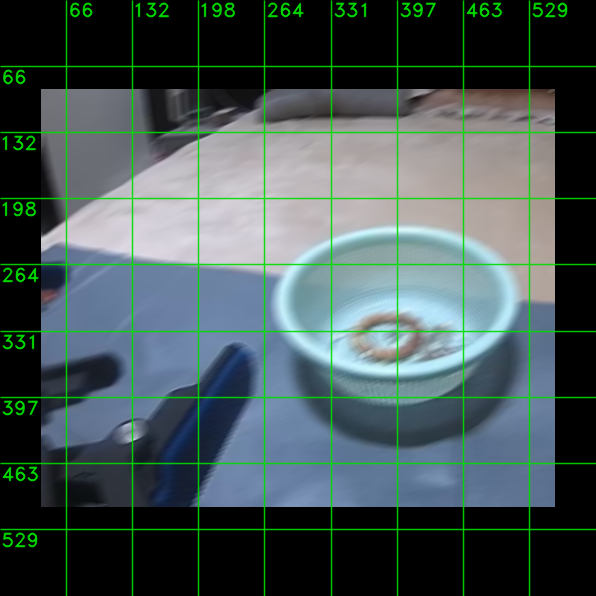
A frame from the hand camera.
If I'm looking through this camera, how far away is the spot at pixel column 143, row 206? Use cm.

83.1cm

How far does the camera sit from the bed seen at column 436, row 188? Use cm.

68.9cm

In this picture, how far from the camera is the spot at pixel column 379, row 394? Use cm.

30.3cm

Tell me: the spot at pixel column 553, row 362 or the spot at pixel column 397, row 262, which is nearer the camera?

the spot at pixel column 553, row 362

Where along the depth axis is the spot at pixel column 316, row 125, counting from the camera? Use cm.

129.4cm

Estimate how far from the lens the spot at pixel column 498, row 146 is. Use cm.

88.3cm

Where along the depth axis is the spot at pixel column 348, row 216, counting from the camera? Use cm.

63.0cm

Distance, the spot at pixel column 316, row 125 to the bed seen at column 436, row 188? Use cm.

74.6cm

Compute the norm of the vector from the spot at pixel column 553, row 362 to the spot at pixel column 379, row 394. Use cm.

16.8cm

